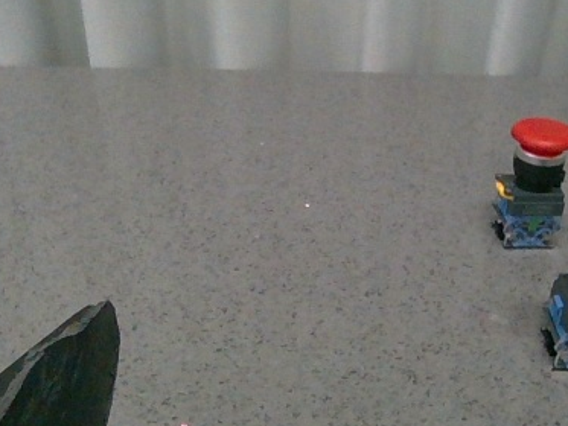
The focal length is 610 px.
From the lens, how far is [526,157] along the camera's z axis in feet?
1.149

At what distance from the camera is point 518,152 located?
13.96 inches

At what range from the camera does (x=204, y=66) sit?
2.274ft

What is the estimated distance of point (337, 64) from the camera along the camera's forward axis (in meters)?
0.682

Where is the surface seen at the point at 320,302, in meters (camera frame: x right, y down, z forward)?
(0.020, 0.049, 0.338)

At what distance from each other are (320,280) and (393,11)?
1.287 ft

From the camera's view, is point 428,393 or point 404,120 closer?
point 428,393

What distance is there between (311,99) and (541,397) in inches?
15.10

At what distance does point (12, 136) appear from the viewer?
527 millimetres

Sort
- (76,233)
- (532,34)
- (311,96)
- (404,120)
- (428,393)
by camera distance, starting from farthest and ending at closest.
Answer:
(532,34), (311,96), (404,120), (76,233), (428,393)

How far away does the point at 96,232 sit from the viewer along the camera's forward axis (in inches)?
15.72

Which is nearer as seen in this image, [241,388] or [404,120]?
[241,388]

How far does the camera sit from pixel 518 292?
0.344m

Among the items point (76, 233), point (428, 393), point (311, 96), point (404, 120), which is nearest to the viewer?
point (428, 393)

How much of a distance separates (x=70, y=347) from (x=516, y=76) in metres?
0.658

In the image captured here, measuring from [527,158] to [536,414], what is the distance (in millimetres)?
148

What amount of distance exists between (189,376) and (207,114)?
318mm

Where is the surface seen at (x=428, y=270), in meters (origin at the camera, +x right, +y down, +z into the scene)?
(0.086, 0.034, 0.362)

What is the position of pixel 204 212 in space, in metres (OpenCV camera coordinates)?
(-0.054, -0.001, 0.418)

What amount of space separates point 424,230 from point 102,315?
32.7 cm

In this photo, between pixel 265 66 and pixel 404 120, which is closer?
pixel 404 120

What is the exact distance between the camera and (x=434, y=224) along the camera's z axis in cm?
40.4

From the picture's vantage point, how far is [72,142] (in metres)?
0.514
